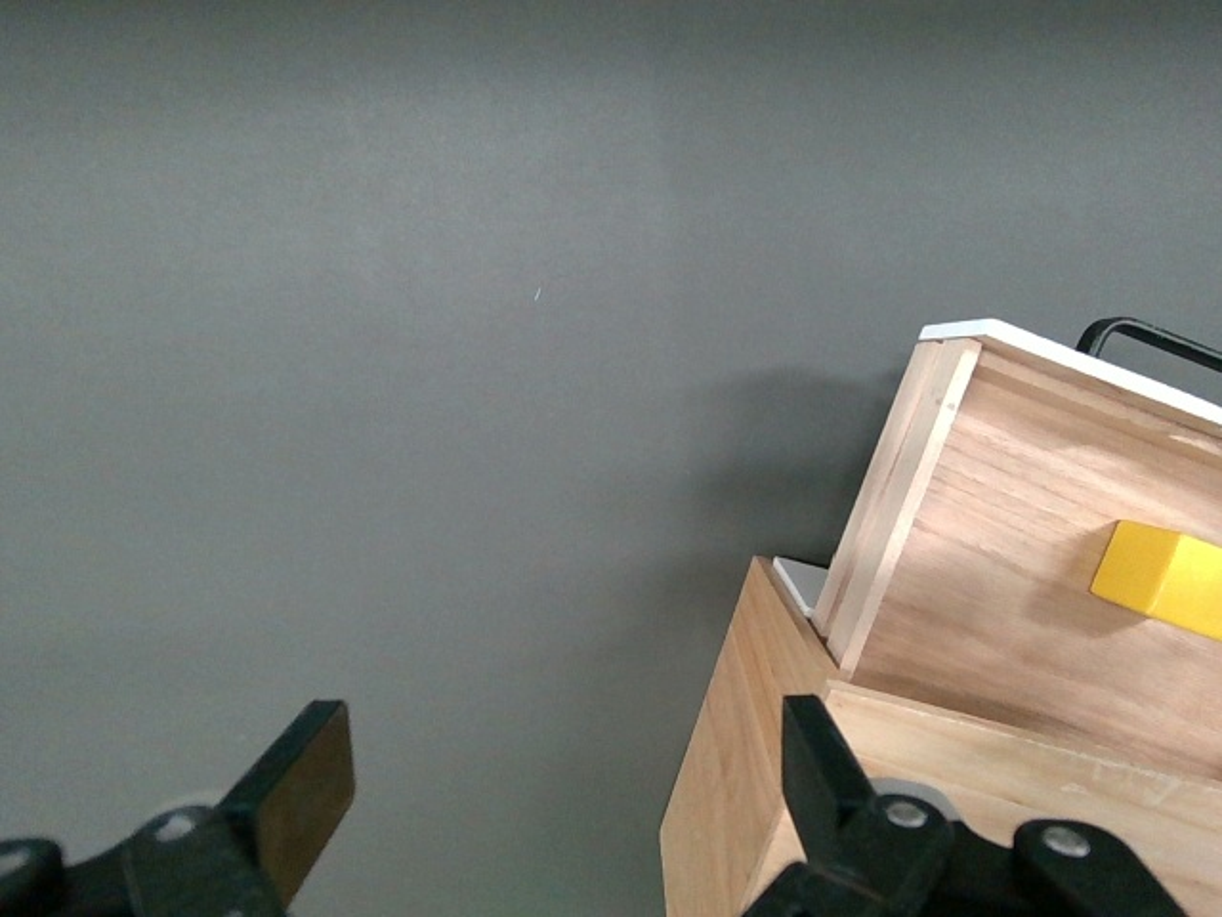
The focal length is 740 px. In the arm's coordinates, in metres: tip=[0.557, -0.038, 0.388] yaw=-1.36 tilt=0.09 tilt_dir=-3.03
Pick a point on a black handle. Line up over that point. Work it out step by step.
Black handle: at (1135, 329)
Spot straight below the gripper: (608, 454)
Error right in the picture ≈ 0.295 m
Error up in the picture ≈ 0.088 m
Picture right, in the arm's axes = (cos(yaw), sin(yaw)) = (cos(-1.36), sin(-1.36)) = (0.209, -0.978)
Picture up, in the arm's axes = (-sin(yaw), cos(yaw)) = (0.978, 0.209)
Move = error right · picture right + error up · picture up = 0.295 · (0.209, -0.978) + 0.088 · (0.978, 0.209) = (0.148, -0.270) m
Goal = tip + move = (0.557, -0.038) + (0.148, -0.270) = (0.705, -0.308) m
Length of the move = √(0.148² + (-0.270)²) = 0.308 m
Lined up already (within 0.02 m)? 0.308 ≥ 0.02, so no
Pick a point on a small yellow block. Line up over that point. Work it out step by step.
Small yellow block: at (1156, 572)
Spot straight below the gripper: (608, 454)
Error right in the picture ≈ 0.307 m
Error up in the picture ≈ -0.044 m
Picture right, in the arm's axes = (cos(yaw), sin(yaw)) = (cos(-1.36), sin(-1.36)) = (0.209, -0.978)
Picture up, in the arm's axes = (-sin(yaw), cos(yaw)) = (0.978, 0.209)
Move = error right · picture right + error up · picture up = 0.307 · (0.209, -0.978) + (-0.044) · (0.978, 0.209) = (0.021, -0.309) m
Goal = tip + move = (0.557, -0.038) + (0.021, -0.309) = (0.578, -0.347) m
Length of the move = √(0.021² + (-0.309)²) = 0.310 m
Lined up already (within 0.02 m)? 0.310 ≥ 0.02, so no
